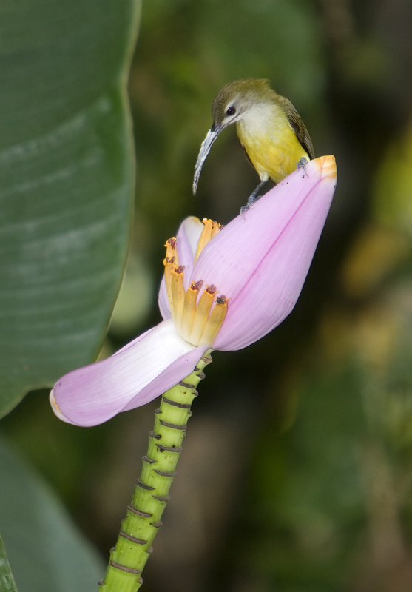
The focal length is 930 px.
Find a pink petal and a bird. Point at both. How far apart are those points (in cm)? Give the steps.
Pink petal: at (267, 255), depth ≈ 46.0 cm
Bird: at (259, 132), depth ≈ 59.0 cm
Offset in the image plane ≈ 8.4 cm
Depth offset = 59.0 - 46.0 = 13.0 cm
Straight-line distance = √(offset in the image plane² + depth offset²) = √(8.4² + 13.0²) = 15.5 cm
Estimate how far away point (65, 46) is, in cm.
62.9
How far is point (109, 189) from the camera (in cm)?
65.1
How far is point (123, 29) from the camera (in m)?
0.62
